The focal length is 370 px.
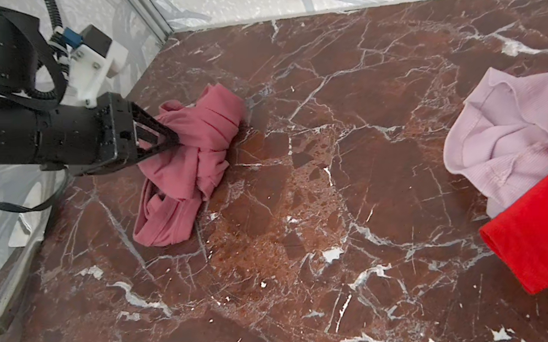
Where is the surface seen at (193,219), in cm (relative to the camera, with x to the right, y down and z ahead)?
(-9.7, 5.7, 47.7)

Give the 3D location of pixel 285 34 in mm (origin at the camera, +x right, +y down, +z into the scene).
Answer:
(22, -213, 629)

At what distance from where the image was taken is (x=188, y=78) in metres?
0.700

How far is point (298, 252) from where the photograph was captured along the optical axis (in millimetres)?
384

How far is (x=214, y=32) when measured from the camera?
751 millimetres

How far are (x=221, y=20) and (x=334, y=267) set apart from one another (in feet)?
1.996

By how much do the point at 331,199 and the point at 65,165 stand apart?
10.69 inches

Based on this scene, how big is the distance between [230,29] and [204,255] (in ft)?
1.471

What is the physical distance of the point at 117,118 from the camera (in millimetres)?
401

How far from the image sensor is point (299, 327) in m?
0.340

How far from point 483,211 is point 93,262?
0.490 m

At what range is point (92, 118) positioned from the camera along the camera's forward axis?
0.405 metres

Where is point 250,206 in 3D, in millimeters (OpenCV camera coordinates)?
(-26, 40, 453)

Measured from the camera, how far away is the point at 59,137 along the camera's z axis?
377mm

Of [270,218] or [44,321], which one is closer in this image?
[270,218]

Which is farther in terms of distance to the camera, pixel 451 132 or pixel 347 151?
pixel 347 151

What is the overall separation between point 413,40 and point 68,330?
1.819 feet

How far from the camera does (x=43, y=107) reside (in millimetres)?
371

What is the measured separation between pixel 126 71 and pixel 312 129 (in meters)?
0.554

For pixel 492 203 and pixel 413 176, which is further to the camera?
pixel 413 176

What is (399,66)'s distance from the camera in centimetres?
46.0

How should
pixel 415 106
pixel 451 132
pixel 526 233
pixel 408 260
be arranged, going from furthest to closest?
pixel 415 106, pixel 451 132, pixel 408 260, pixel 526 233

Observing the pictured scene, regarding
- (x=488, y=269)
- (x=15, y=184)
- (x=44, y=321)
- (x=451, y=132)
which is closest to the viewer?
(x=488, y=269)
